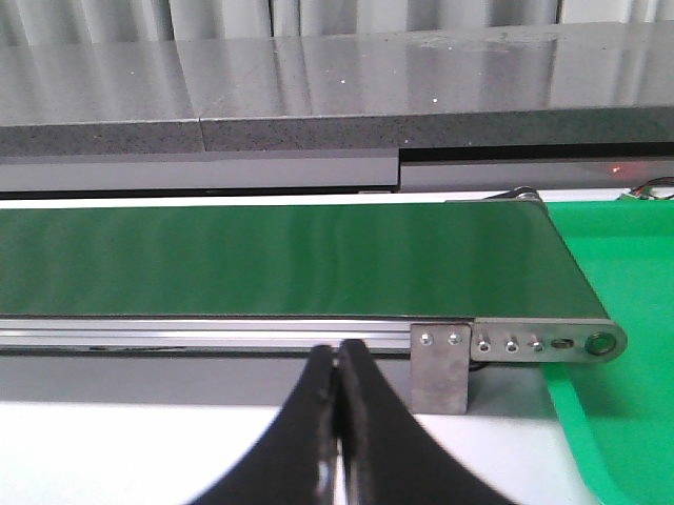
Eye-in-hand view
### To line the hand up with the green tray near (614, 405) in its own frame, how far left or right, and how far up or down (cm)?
16.5 centimetres to the right, 13.3 centimetres down

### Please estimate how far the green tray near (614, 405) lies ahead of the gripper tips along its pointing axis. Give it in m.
Approx. 0.163 metres

